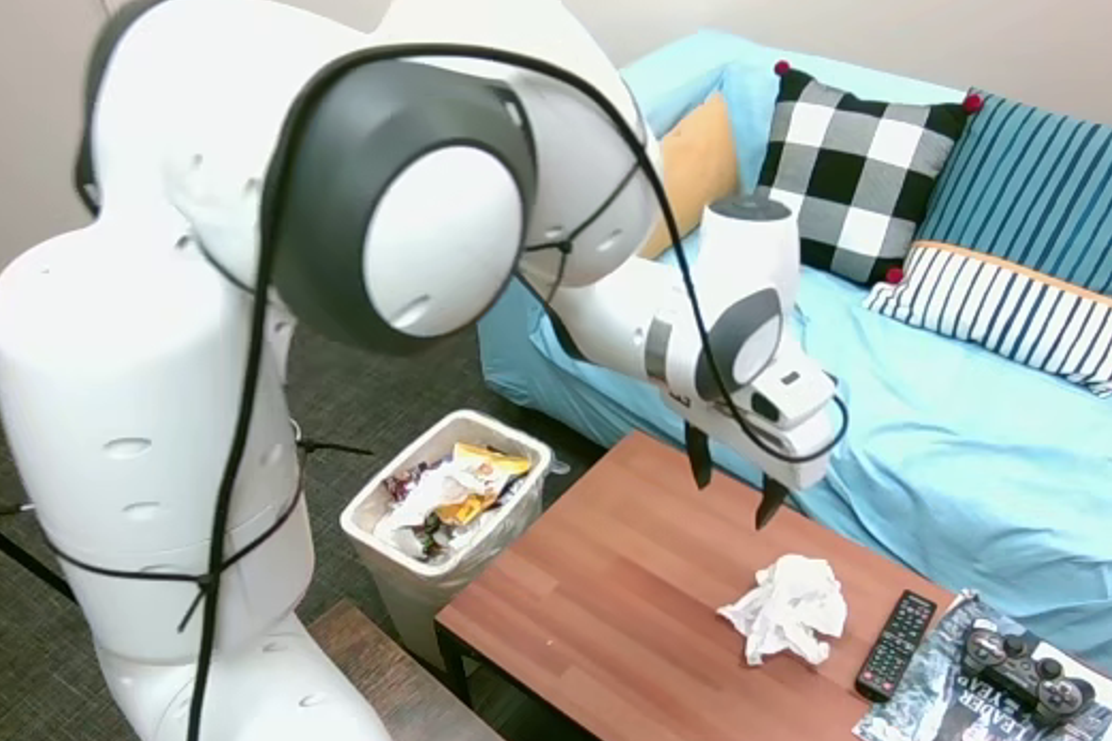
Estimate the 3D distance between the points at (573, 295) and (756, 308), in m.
0.143
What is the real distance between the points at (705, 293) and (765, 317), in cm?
5.1
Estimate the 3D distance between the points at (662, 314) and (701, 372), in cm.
5.5
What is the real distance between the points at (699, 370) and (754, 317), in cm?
5.9
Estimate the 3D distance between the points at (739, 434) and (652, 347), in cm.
19.9
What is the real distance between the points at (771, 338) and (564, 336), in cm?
17.2
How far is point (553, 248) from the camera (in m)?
0.453
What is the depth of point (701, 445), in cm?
89.6
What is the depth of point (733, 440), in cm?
83.2
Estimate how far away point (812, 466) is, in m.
0.766
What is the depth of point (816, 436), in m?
0.752
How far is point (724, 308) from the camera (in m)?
0.635
